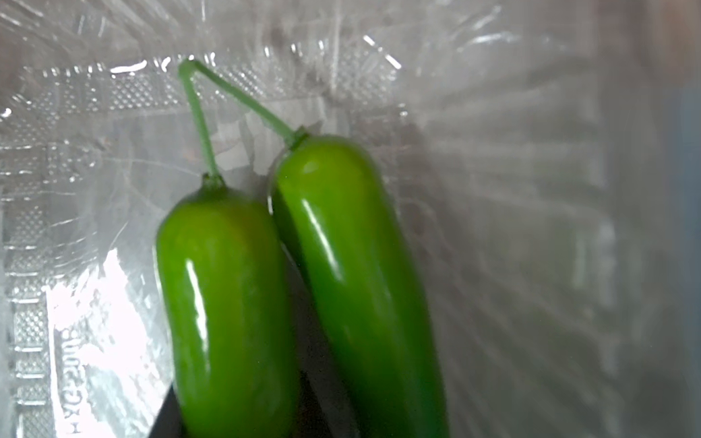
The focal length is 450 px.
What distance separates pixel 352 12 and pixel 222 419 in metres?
0.078

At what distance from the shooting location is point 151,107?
0.315 feet

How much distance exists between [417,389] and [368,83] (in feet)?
0.183

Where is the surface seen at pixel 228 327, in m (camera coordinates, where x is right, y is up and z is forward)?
(-0.020, -0.016, 0.075)

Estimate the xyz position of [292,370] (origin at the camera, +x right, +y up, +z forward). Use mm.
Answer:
(-11, -24, 82)

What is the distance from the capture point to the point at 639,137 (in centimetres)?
10.5

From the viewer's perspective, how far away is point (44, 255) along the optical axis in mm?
99

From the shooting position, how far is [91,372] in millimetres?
104

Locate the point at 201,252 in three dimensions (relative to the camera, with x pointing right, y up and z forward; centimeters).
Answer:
(-2.5, -0.5, 7.4)

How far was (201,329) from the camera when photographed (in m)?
0.074

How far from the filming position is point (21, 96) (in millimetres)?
93

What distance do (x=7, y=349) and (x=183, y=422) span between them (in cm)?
6.0

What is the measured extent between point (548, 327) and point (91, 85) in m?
0.111

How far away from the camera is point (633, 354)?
11.1cm

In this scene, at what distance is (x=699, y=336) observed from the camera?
0.364 ft

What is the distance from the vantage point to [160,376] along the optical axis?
0.105 meters

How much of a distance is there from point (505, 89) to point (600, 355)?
5.3 cm

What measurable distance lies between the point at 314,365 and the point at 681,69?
9.1 centimetres
